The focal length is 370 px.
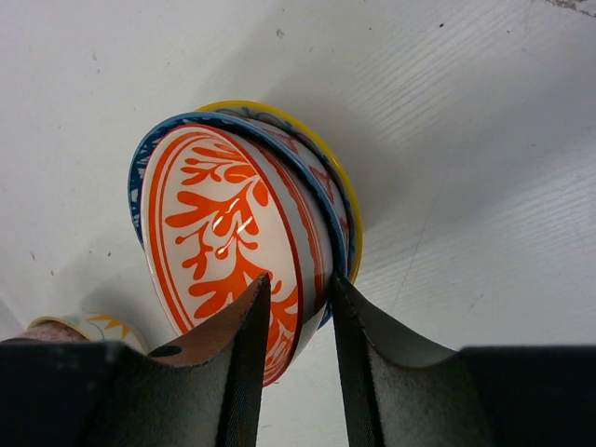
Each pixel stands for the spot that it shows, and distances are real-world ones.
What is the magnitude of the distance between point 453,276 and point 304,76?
137mm

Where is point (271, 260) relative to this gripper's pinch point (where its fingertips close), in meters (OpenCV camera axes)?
(-0.017, -0.001, 0.046)

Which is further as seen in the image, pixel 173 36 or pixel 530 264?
pixel 173 36

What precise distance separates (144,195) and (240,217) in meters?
0.05

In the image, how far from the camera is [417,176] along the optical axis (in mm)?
194

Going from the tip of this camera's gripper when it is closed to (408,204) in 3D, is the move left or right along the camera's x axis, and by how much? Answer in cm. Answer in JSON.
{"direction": "right", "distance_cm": 5.8}

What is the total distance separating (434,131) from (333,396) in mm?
197

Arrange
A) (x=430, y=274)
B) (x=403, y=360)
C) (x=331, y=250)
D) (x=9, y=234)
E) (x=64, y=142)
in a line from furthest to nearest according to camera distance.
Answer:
(x=9, y=234), (x=64, y=142), (x=430, y=274), (x=331, y=250), (x=403, y=360)

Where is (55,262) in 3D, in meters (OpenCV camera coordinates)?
(-0.240, 0.031, 0.348)

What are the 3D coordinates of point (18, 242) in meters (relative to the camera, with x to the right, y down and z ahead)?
(-0.286, 0.013, 0.360)

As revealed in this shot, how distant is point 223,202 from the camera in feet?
0.63

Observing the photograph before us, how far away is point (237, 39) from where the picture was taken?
0.21 meters

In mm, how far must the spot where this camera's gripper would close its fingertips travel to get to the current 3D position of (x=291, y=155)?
47

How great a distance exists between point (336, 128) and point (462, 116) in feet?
0.21

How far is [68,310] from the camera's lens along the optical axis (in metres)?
0.37

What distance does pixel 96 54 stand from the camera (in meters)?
0.25

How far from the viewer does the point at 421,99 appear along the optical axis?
0.594ft

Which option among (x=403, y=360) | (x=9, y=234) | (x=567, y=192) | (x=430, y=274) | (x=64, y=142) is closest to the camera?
(x=403, y=360)

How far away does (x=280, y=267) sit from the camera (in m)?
0.19

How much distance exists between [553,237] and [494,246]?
2.7 cm

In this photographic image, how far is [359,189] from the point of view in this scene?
0.683 ft

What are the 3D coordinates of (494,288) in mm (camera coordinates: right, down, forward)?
(103, 32, 198)

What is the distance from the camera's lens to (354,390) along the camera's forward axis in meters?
0.09

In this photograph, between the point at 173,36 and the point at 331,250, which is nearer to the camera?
the point at 331,250

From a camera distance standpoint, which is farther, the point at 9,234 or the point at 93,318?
the point at 9,234

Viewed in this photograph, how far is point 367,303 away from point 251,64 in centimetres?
16.0

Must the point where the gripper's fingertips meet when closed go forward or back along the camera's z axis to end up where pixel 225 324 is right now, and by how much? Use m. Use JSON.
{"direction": "back", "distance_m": 0.057}
